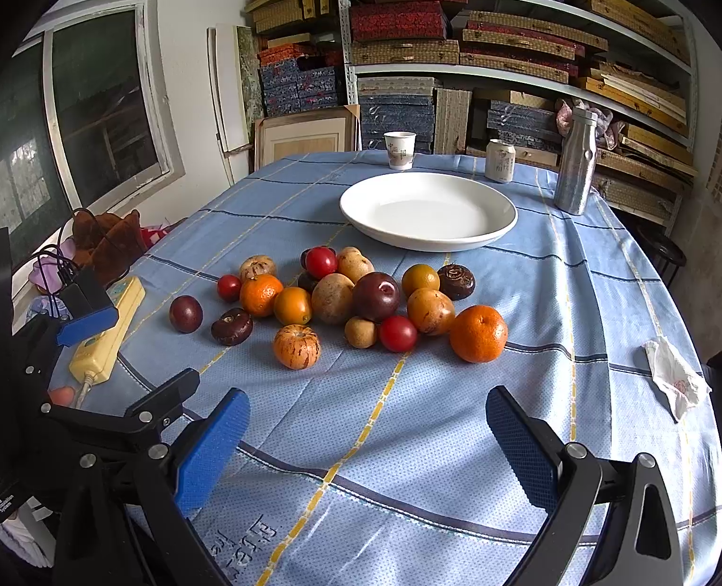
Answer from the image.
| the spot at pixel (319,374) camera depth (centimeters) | 22.1 |
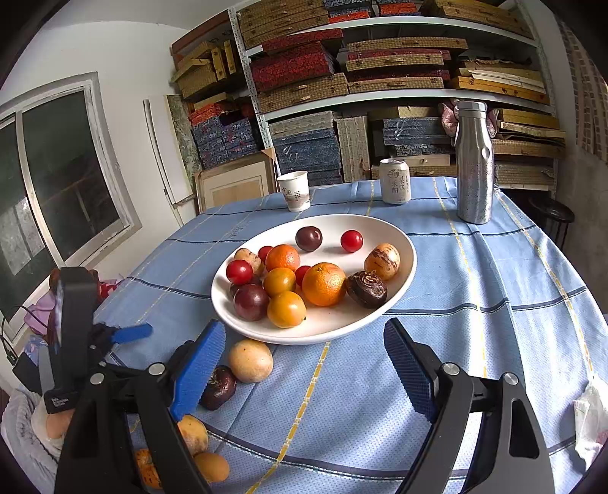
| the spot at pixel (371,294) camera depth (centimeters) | 21.4 |
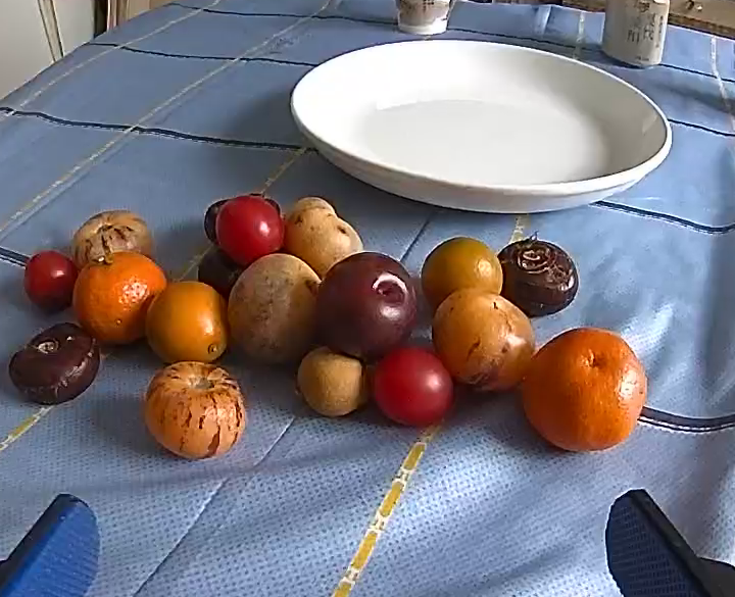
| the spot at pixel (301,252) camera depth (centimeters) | 29.1 |
